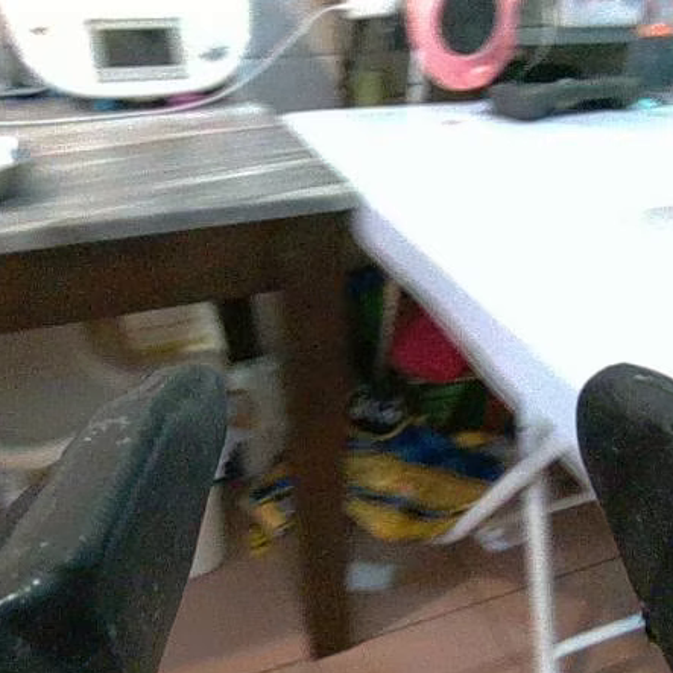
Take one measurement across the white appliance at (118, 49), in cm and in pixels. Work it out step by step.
Real size ≈ 29.7 cm
Edge pixels: (14, 49), (245, 49)
Apparent size = 245 - 14 = 231 px
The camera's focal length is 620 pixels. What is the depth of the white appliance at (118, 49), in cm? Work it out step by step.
Distance = focal length * real size / apparent size = 620 * 29.7 / 231 = 79.7 cm
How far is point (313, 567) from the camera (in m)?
0.822
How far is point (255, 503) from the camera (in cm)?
106.4
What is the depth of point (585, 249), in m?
0.405
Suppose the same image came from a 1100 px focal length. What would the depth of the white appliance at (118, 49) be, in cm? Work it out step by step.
Distance = focal length * real size / apparent size = 1100 * 29.7 / 231 = 141.4 cm
